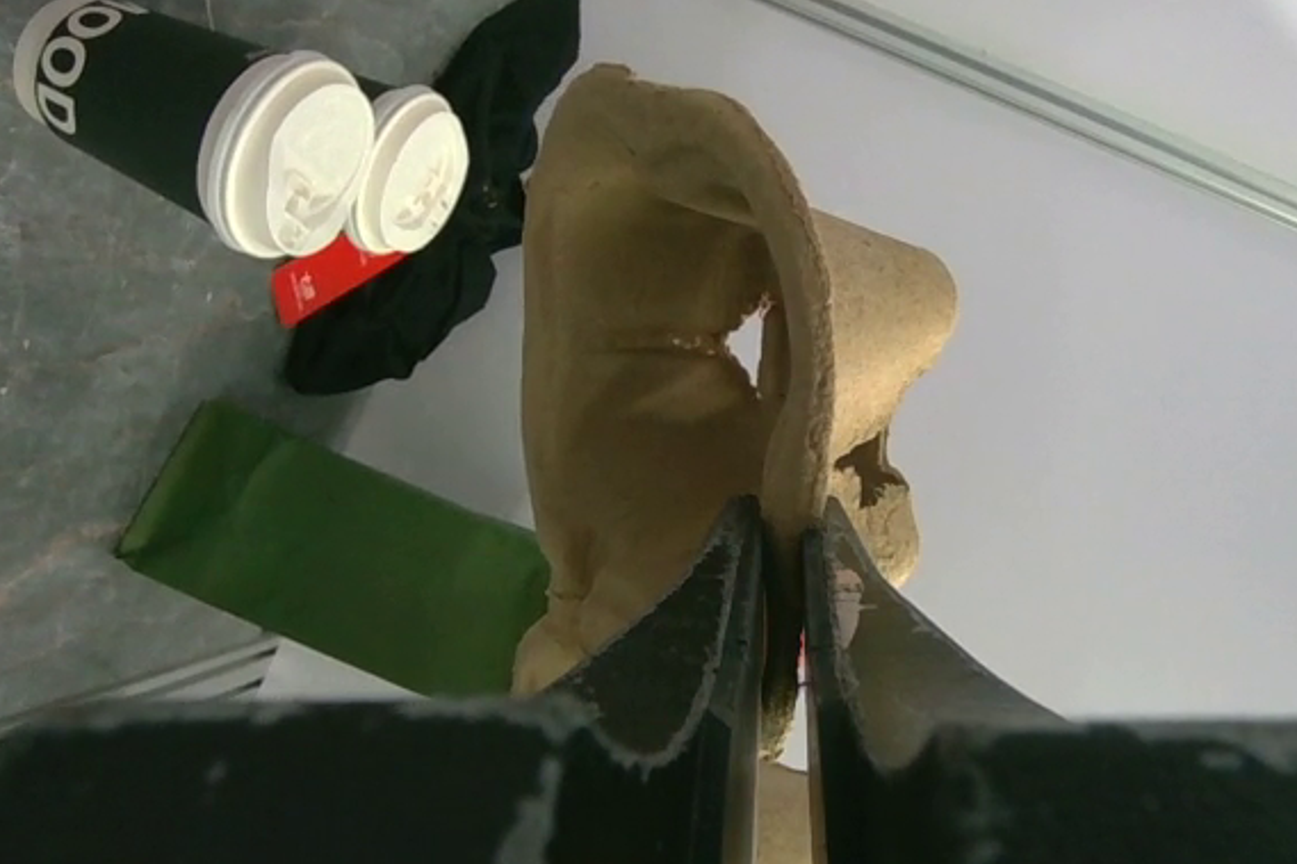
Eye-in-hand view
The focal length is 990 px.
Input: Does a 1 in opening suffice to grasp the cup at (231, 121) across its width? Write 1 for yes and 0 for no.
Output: 0
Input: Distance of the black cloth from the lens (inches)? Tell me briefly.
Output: It's about 28.3 in away.
